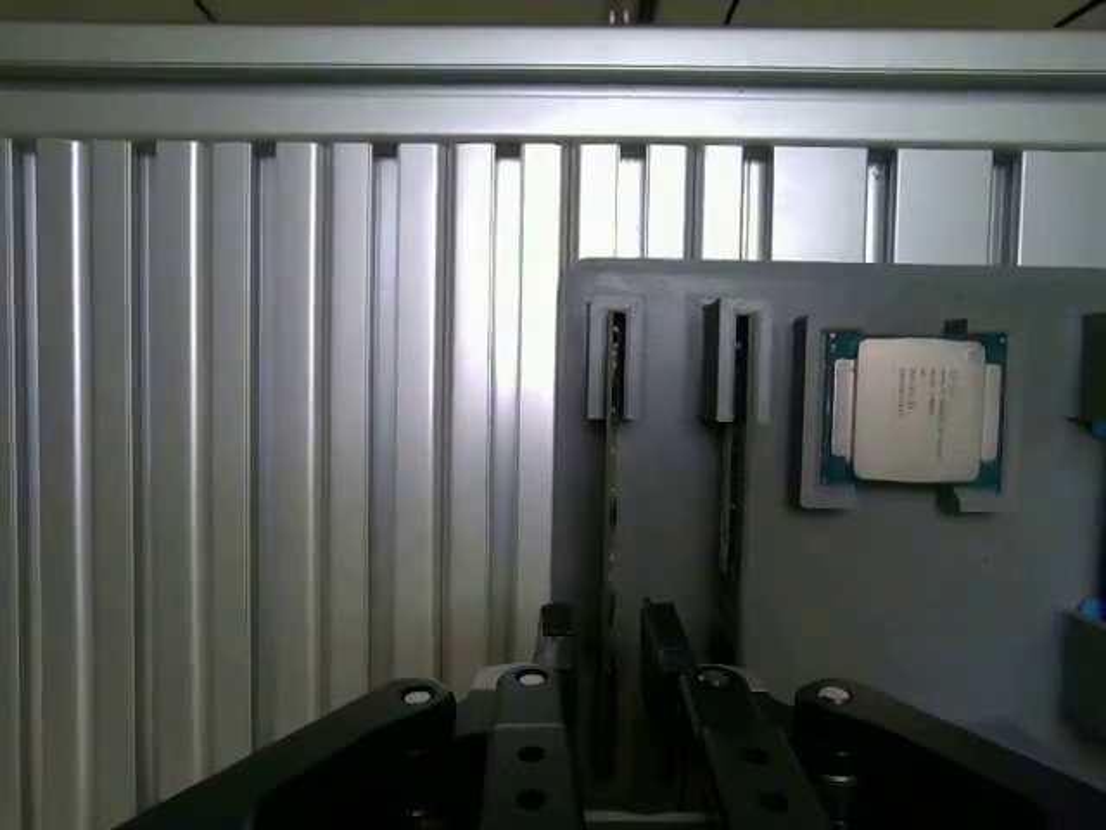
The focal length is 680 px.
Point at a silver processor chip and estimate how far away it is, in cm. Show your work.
Position in the image: (920, 407)
Edges: (915, 338), (915, 481)
Span in the image = 481 - 338 = 143 px
Physical span ≈ 4.2 cm
Depth = focal length · physical span / span in the image = 680 · 4.2 / 143 = 20.0 cm
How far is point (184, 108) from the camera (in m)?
0.224
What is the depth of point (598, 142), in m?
0.222
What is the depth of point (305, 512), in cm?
22.8
